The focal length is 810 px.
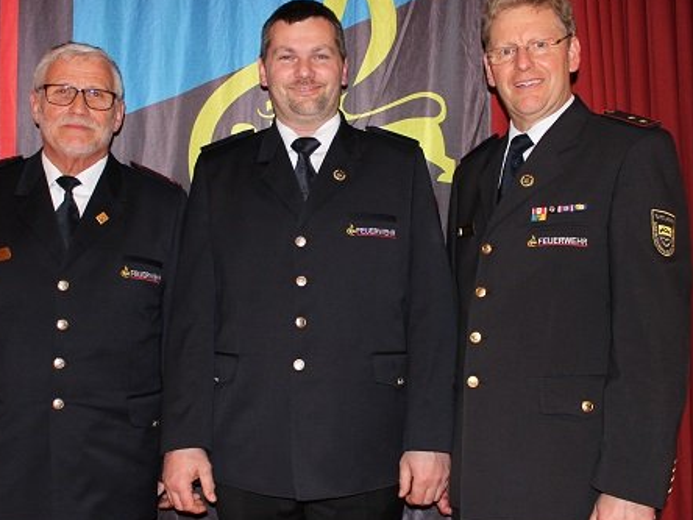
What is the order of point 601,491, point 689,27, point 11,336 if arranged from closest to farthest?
point 601,491
point 11,336
point 689,27

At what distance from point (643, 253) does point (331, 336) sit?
29.4 inches

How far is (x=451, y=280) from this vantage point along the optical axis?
207 centimetres

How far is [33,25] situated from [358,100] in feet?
3.95

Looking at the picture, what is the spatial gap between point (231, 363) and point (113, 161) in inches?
29.1

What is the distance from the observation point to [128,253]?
85.6 inches

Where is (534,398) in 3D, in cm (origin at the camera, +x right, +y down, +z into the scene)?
(42, 31, 184)

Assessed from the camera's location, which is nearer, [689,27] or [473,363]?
[473,363]

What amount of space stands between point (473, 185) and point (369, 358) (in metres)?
0.54

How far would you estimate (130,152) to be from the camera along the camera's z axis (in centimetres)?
291

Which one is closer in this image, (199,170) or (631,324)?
(631,324)

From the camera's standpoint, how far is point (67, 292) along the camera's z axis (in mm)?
2082

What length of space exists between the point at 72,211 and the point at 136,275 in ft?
0.83

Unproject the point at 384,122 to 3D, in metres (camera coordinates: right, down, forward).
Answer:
(0.14, -0.49, 2.88)

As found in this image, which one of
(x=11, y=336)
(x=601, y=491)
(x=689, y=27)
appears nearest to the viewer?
(x=601, y=491)

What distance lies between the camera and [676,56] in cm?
280

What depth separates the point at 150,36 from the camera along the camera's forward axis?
288 cm

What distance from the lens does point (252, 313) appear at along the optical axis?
2.03 m

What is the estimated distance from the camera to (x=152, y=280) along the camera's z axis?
2.19 metres

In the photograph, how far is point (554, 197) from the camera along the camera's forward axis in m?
1.89

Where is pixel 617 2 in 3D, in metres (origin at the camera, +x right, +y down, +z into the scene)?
(0.92, -0.88, 2.79)

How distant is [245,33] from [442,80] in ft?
2.37
